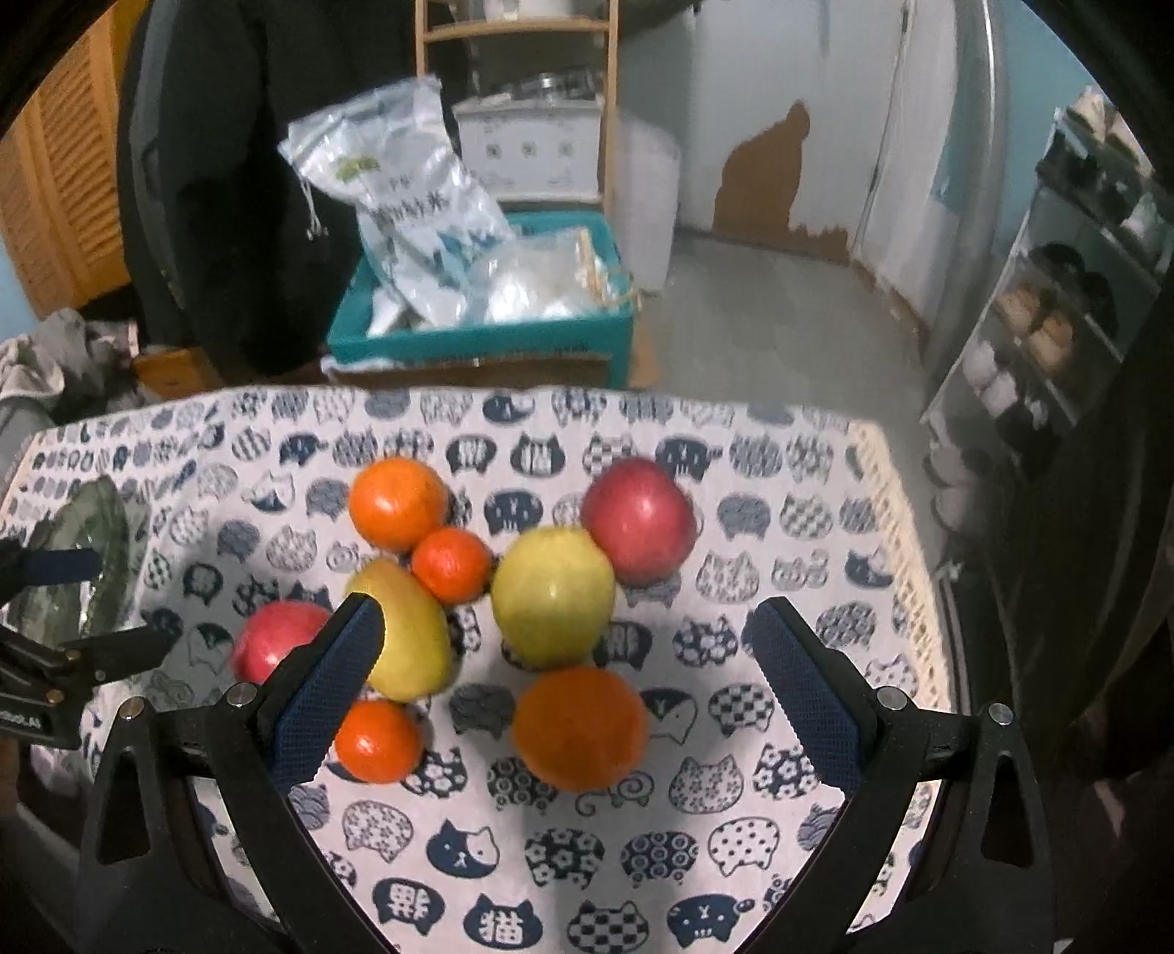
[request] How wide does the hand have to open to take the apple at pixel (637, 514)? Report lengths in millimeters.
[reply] 55 mm.
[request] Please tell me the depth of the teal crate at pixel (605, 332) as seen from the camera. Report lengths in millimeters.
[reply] 474 mm.
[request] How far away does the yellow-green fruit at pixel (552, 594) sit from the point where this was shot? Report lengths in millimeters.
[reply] 221 mm.
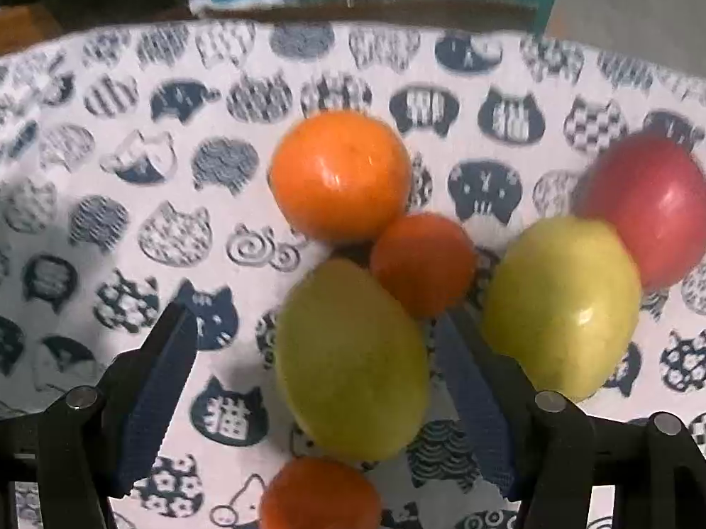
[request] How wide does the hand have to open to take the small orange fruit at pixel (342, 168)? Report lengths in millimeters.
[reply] 61 mm.
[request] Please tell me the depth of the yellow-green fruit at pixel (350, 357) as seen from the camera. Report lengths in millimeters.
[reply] 139 mm.
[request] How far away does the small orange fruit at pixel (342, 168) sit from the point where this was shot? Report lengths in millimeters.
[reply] 180 mm.
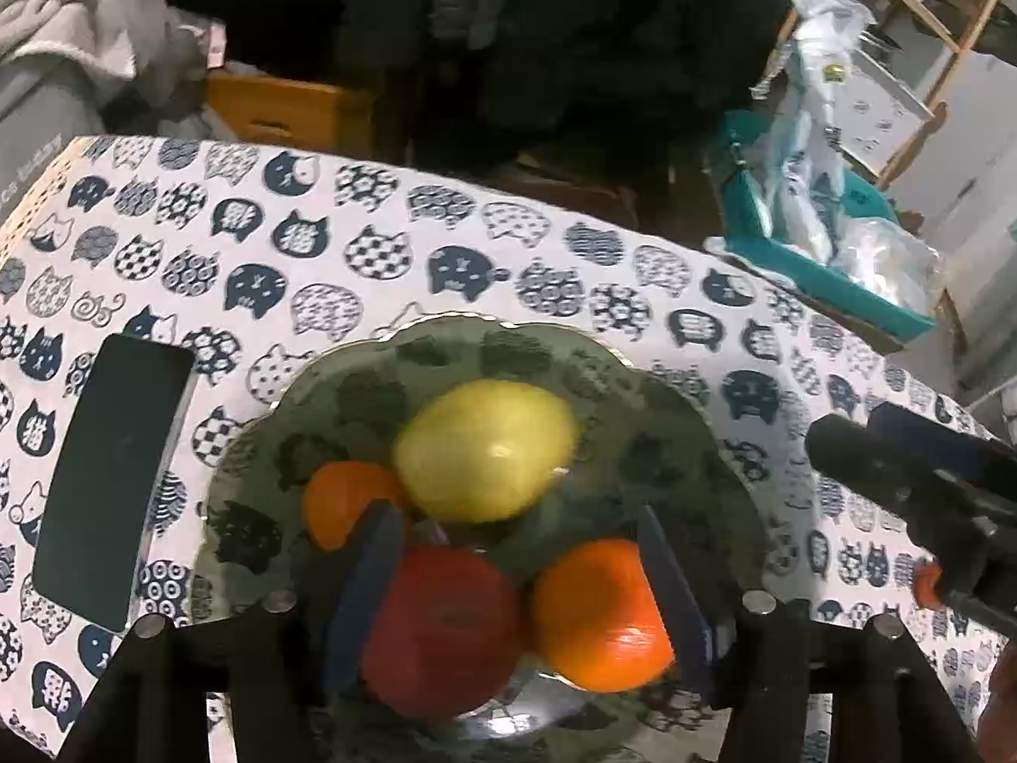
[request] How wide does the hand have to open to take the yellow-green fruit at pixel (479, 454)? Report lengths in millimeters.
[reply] 74 mm.
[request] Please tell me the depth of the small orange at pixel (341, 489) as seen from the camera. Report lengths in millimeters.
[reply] 173 mm.
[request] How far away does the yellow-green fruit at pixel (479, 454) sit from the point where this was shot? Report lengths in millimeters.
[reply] 176 mm.
